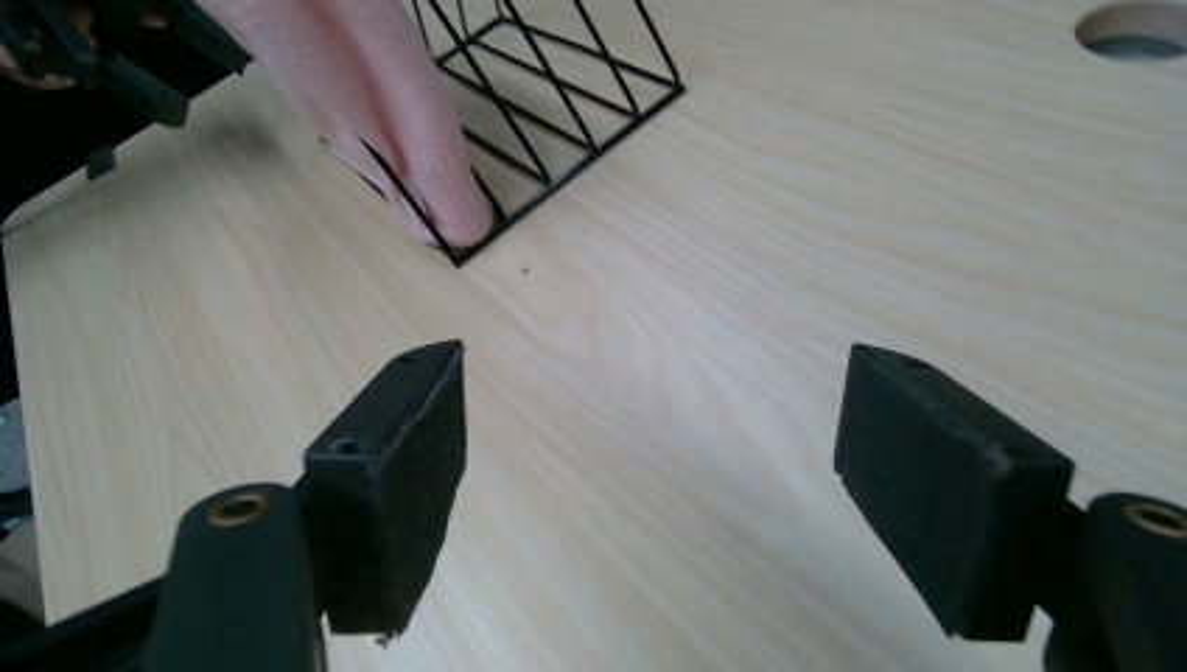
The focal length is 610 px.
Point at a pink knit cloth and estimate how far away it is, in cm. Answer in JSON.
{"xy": [340, 51], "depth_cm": 24.9}
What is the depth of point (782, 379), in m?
0.221
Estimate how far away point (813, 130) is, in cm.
29.3
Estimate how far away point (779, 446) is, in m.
0.207
